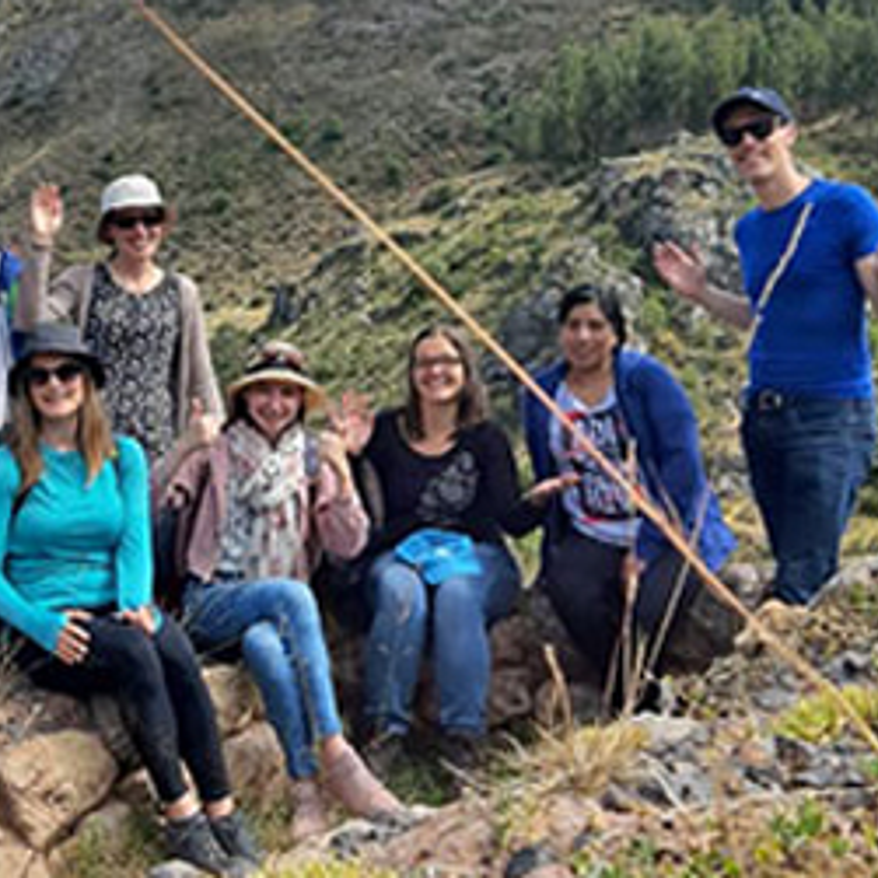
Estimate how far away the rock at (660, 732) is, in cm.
368.9
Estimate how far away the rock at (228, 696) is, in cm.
580.1
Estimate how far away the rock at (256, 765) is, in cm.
586.3
